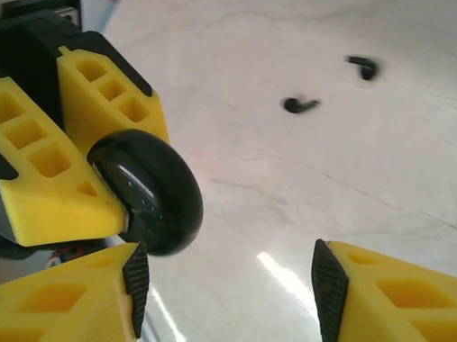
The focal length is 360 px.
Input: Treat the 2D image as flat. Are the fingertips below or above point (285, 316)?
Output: above
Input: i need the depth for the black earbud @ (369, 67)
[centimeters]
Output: 28.8 centimetres
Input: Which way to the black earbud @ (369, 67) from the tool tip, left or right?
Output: right
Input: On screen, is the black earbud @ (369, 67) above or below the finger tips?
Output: above
